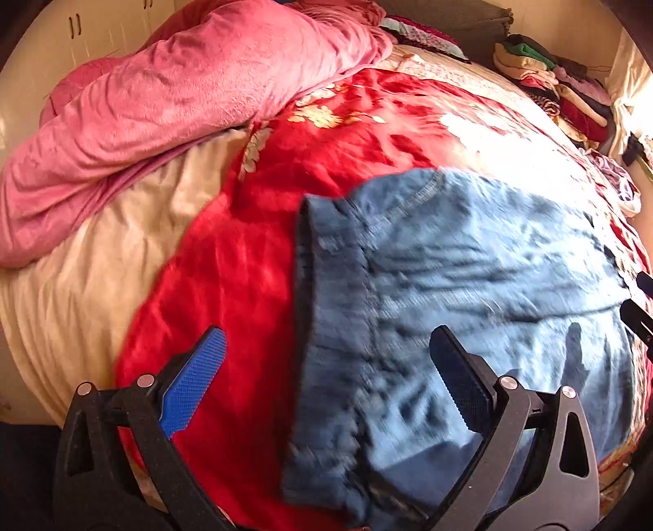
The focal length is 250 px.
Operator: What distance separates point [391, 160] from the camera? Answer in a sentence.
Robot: I'd say 23.5 cm.
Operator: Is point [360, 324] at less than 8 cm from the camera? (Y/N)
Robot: N
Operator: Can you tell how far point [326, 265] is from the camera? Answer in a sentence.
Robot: That's 15.9 cm.
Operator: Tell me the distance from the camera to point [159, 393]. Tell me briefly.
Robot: Depth: 5.9 cm.
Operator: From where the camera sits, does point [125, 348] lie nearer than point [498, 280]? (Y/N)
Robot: Y
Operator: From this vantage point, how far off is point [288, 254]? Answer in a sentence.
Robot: Point [288, 254] sits about 17.1 cm away.
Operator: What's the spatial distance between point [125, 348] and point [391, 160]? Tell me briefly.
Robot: Just about 28.5 cm.
